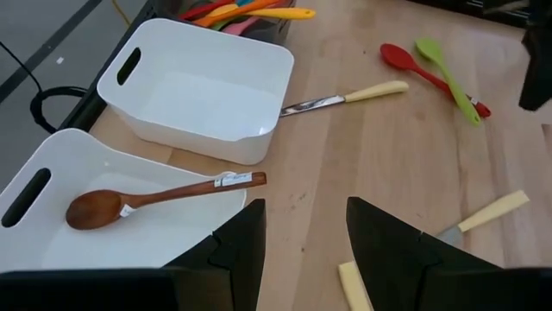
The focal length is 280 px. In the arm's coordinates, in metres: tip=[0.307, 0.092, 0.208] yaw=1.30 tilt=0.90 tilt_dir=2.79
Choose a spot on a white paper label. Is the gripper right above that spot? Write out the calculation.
White paper label: at (240, 178)
Where the gripper would land: (268, 282)
Gap right in the picture ≈ -0.031 m
Gap up in the picture ≈ 0.072 m
Picture right, in the arm's axes = (cos(yaw), sin(yaw)) = (cos(1.30), sin(1.30)) = (0.267, 0.964)
Picture up, in the arm's axes = (-sin(yaw), cos(yaw)) = (-0.964, 0.267)
Move = gap right × picture right + gap up × picture up = -0.031 × (0.267, 0.964) + 0.072 × (-0.964, 0.267) = (-0.078, -0.011) m
Goal = tip + move = (0.307, 0.092) + (-0.078, -0.011) = (0.229, 0.081) m
Distance to move = √((-0.078)² + (-0.011)²) = 0.079 m
Lined up (within 0.02 m)? 0.079 ≥ 0.02, so no
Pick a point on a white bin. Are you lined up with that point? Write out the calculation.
White bin: at (196, 99)
Where the gripper would land: (268, 282)
Gap right in the picture ≈ -0.106 m
Gap up in the picture ≈ 0.232 m
Picture right, in the arm's axes = (cos(yaw), sin(yaw)) = (cos(1.30), sin(1.30)) = (0.267, 0.964)
Picture up, in the arm's axes = (-sin(yaw), cos(yaw)) = (-0.964, 0.267)
Move = gap right × picture right + gap up × picture up = -0.106 × (0.267, 0.964) + 0.232 × (-0.964, 0.267) = (-0.252, -0.040) m
Goal = tip + move = (0.307, 0.092) + (-0.252, -0.040) = (0.055, 0.052) m
Distance to move = √((-0.252)² + (-0.040)²) = 0.255 m
Lined up (within 0.02 m)? 0.255 ≥ 0.02, so no
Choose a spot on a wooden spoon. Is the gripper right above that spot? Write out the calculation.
Wooden spoon: at (100, 206)
Where the gripper would land: (268, 282)
Gap right in the picture ≈ -0.177 m
Gap up in the picture ≈ 0.065 m
Picture right, in the arm's axes = (cos(yaw), sin(yaw)) = (cos(1.30), sin(1.30)) = (0.267, 0.964)
Picture up, in the arm's axes = (-sin(yaw), cos(yaw)) = (-0.964, 0.267)
Move = gap right × picture right + gap up × picture up = -0.177 × (0.267, 0.964) + 0.065 × (-0.964, 0.267) = (-0.110, -0.153) m
Goal = tip + move = (0.307, 0.092) + (-0.110, -0.153) = (0.197, -0.061) m
Distance to move = √((-0.110)² + (-0.153)²) = 0.188 m
Lined up (within 0.02 m)? 0.188 ≥ 0.02, so no
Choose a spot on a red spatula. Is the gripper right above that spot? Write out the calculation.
Red spatula: at (395, 56)
Where the gripper would land: (268, 282)
Gap right in the picture ≈ 0.203 m
Gap up in the picture ≈ 0.343 m
Picture right, in the arm's axes = (cos(yaw), sin(yaw)) = (cos(1.30), sin(1.30)) = (0.267, 0.964)
Picture up, in the arm's axes = (-sin(yaw), cos(yaw)) = (-0.964, 0.267)
Move = gap right × picture right + gap up × picture up = 0.203 × (0.267, 0.964) + 0.343 × (-0.964, 0.267) = (-0.276, 0.287) m
Goal = tip + move = (0.307, 0.092) + (-0.276, 0.287) = (0.031, 0.379) m
Distance to move = √((-0.276)² + 0.287²) = 0.398 m
Lined up (within 0.02 m)? 0.398 ≥ 0.02, so no
